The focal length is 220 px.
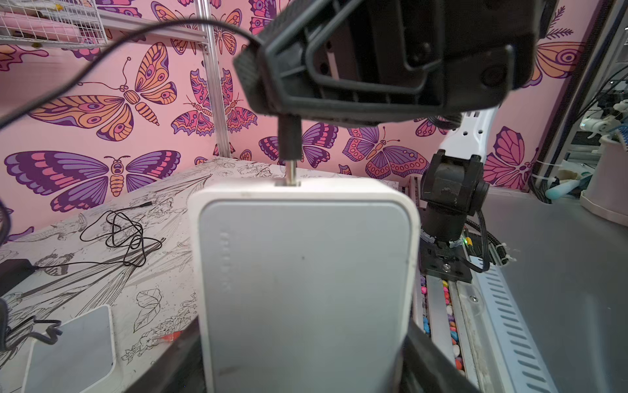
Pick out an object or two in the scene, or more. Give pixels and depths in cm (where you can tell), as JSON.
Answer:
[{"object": "plug", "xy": [289, 143]}, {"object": "switch", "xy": [306, 271], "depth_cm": 6.7}]

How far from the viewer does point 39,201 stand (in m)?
0.477

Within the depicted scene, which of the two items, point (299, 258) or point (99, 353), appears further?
point (99, 353)

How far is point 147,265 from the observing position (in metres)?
0.377

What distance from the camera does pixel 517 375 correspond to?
0.757 ft

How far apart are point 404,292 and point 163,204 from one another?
0.627m

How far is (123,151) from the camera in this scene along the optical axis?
61.4cm

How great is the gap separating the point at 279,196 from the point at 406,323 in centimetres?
5.7

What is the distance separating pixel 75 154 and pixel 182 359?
687 millimetres

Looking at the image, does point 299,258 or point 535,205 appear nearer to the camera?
point 299,258

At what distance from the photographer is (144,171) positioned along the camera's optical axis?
0.671 m

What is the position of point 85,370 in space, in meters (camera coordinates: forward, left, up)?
(0.221, 0.216, -0.168)

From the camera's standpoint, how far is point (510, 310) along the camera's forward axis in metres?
0.293

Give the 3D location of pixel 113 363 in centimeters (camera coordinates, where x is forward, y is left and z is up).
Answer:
(22.6, 19.2, -16.5)

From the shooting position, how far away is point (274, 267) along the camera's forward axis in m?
0.067

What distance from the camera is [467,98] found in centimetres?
8.9

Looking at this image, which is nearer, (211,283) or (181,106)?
(211,283)

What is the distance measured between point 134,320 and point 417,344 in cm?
35.6
